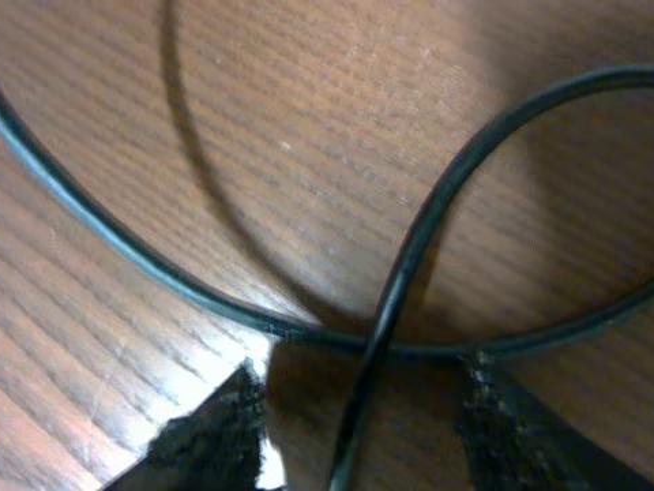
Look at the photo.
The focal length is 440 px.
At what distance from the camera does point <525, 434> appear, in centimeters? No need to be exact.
around 7 cm
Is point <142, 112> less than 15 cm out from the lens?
yes
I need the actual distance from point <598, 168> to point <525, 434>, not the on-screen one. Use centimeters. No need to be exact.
around 6 cm
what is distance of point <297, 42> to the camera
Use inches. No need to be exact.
around 4 in
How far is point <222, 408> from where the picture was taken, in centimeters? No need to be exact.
around 8 cm
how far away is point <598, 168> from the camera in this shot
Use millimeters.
around 95 mm
